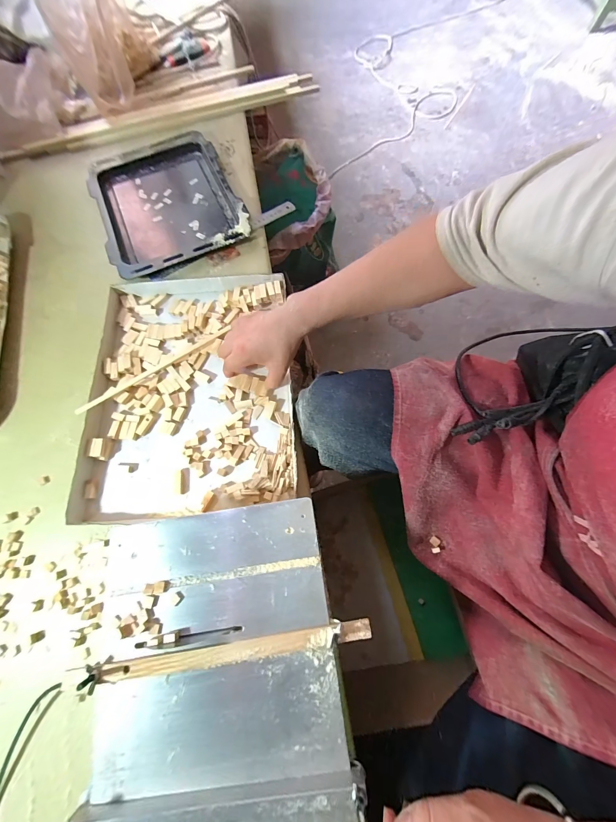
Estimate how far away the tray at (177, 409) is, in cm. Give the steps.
Edge pixels: (181, 280), (181, 516)
Real size ≈ 37.4 cm
Size in the image = 516 - 280 = 236 px
Focal length ≈ 290 px
Depth = focal length · real size / size in the image = 290 · 37.4 / 236 = 46.0 cm
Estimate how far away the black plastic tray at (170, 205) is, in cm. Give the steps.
Edge pixels: (106, 251), (245, 204)
Real size ≈ 30.9 cm
Size in the image = √((245 - 106)² + (251 - 204)²) = 147 px
Depth = focal length · real size / size in the image = 290 · 30.9 / 147 = 61.0 cm
